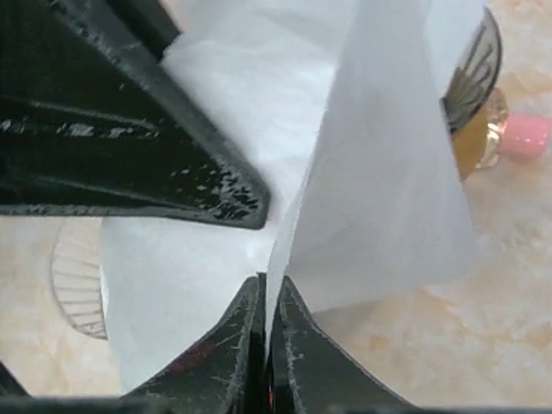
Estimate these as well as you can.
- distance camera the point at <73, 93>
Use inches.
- 5.5 inches
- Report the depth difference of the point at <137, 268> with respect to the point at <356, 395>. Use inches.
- 3.5 inches
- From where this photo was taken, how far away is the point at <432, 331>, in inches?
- 16.4 inches
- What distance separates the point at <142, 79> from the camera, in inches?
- 5.3 inches
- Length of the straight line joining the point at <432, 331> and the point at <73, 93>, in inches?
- 13.4 inches
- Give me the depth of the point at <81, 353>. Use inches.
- 19.5 inches
